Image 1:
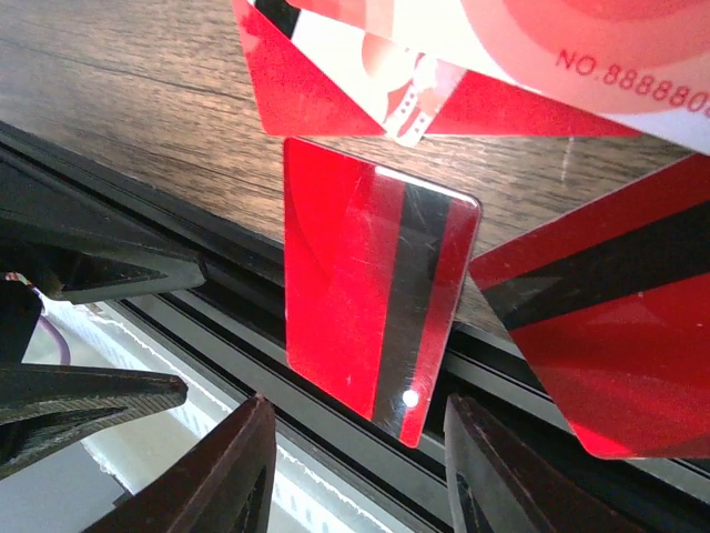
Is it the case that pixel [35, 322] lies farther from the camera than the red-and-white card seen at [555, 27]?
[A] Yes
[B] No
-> A
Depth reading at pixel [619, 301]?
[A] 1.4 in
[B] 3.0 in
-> B
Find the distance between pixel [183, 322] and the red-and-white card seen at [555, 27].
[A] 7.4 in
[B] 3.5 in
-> A
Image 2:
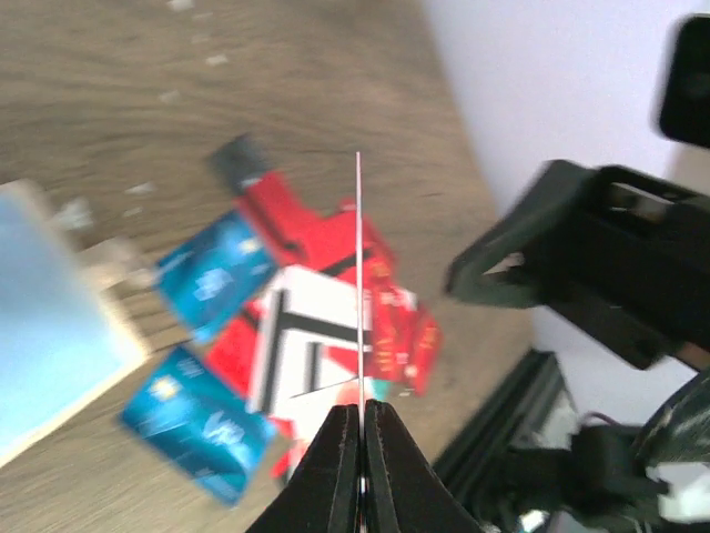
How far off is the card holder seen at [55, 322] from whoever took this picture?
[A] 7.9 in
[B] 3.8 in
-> A
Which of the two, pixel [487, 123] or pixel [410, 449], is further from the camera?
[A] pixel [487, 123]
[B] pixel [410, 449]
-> A
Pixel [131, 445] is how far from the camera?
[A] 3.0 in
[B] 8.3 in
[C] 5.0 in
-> B
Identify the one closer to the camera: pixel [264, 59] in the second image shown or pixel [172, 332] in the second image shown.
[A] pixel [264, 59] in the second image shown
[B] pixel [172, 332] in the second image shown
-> B
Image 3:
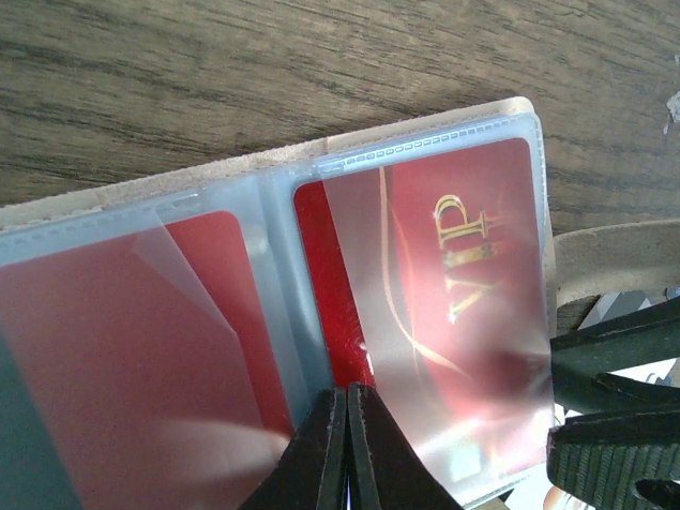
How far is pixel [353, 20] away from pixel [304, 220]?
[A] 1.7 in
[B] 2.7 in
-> A
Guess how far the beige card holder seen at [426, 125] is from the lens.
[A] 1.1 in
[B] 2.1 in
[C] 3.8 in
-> C
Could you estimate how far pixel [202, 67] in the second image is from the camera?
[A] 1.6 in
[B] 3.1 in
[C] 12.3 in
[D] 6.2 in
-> C
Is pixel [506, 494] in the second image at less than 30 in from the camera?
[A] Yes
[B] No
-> A
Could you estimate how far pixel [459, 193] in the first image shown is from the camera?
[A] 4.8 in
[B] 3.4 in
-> B
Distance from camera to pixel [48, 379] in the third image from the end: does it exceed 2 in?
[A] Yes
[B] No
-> A
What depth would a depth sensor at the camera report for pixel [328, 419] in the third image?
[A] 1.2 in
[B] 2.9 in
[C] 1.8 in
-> B
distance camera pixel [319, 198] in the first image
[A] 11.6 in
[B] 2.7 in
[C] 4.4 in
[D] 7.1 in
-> C
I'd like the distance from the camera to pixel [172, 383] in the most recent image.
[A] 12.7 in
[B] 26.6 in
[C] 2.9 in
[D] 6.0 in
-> C
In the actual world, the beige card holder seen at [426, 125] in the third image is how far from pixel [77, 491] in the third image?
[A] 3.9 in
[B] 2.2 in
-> A
